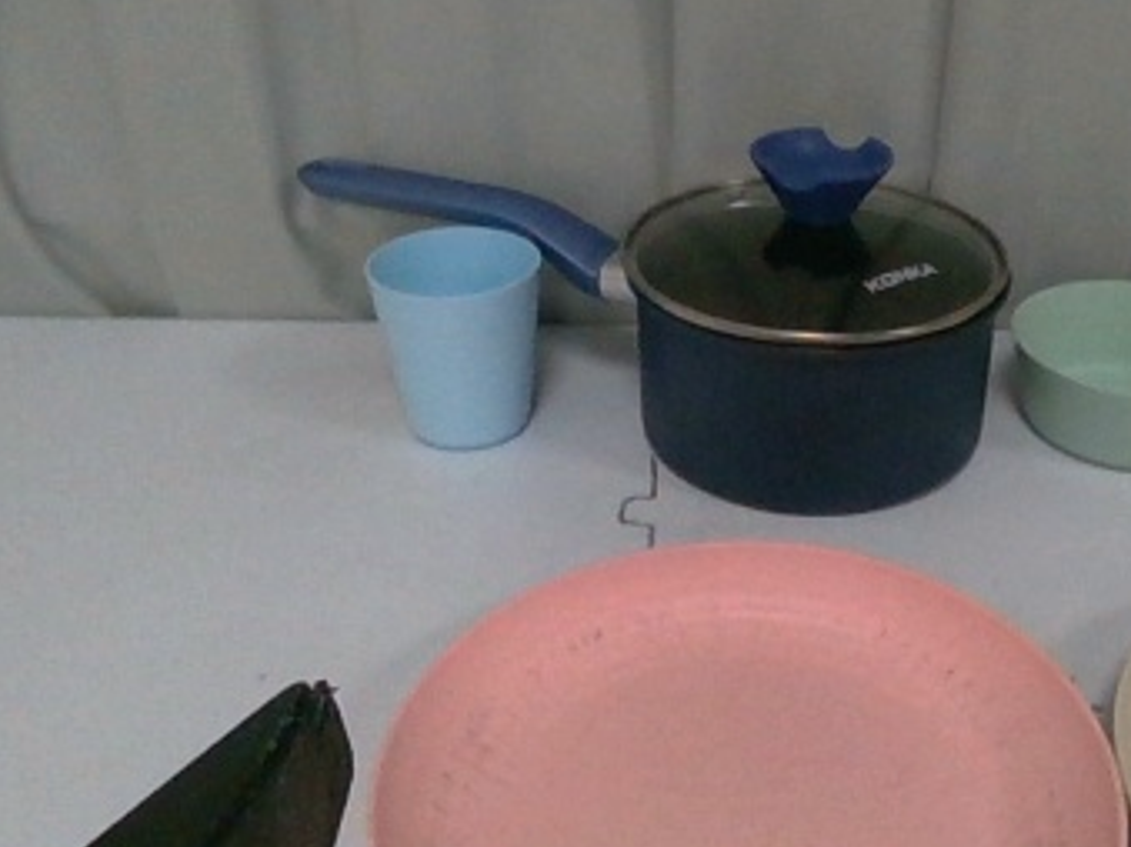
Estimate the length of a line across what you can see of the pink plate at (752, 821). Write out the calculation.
Physical size: about 21.7 cm
Edge pixels: (375, 835), (1125, 835)
Apparent size = 1125 - 375 = 750 px
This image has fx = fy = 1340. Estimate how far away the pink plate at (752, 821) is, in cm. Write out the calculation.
Depth = focal length * physical size / apparent size = 1340 * 21.7 / 750 = 38.8 cm
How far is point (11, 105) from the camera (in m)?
0.637
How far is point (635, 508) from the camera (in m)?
0.581
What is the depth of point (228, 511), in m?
0.572
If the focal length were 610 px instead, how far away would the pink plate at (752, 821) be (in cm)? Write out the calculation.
Depth = focal length * physical size / apparent size = 610 * 21.7 / 750 = 17.6 cm
